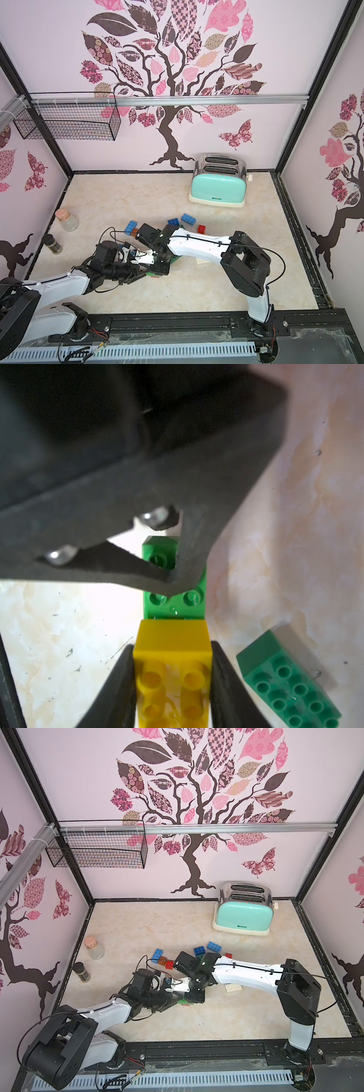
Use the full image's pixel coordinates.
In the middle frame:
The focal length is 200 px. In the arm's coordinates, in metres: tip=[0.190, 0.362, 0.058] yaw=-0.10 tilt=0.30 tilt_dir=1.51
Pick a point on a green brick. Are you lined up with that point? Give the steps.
Green brick: pixel (172, 606)
Going straight down, the gripper lands at: (176, 657)
Gap right in the image ≈ -0.002 m
Gap up in the image ≈ 0.020 m
Image right, in the arm's axes = (cos(yaw), sin(yaw)) = (cos(-0.10), sin(-0.10)) = (0.995, -0.100)
Image up, in the arm's axes = (-sin(yaw), cos(yaw)) = (0.100, 0.995)
Move = gap right × image right + gap up × image up = -0.002 × (0.995, -0.100) + 0.020 × (0.100, 0.995) = (0.000, 0.020) m
New position = tip + move = (0.190, 0.362) + (0.000, 0.020) = (0.190, 0.382) m
Distance to move = √(0.000² + 0.020²) = 0.02000 m
Lined up (within 0.02 m)? 0.02000 ≥ 0.02, so no
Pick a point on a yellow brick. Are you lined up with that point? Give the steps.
Yellow brick: pixel (172, 636)
Going straight down, the gripper lands at: (176, 657)
Gap right in the image ≈ -0.001 m
Gap up in the image ≈ 0.014 m
Image right, in the arm's axes = (cos(yaw), sin(yaw)) = (cos(-0.10), sin(-0.10)) = (0.995, -0.100)
Image up, in the arm's axes = (-sin(yaw), cos(yaw)) = (0.100, 0.995)
Move = gap right × image right + gap up × image up = -0.001 × (0.995, -0.100) + 0.014 × (0.100, 0.995) = (0.000, 0.014) m
New position = tip + move = (0.190, 0.362) + (0.000, 0.014) = (0.190, 0.376) m
Distance to move = √(0.000² + 0.014²) = 0.014 m
Lined up (within 0.02 m)? 0.014 < 0.02, so yes
